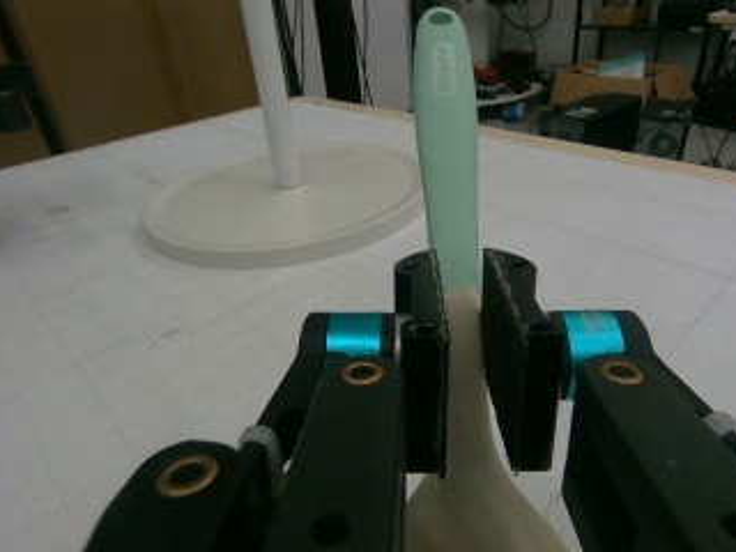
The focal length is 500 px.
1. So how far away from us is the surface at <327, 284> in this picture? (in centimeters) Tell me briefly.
The surface at <327, 284> has a depth from the camera of 28.1 cm.
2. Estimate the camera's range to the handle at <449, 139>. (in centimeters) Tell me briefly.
The camera sees the handle at <449, 139> at a depth of 13.2 cm.
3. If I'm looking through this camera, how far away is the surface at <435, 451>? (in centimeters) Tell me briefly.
The surface at <435, 451> is at a depth of 7.9 cm.
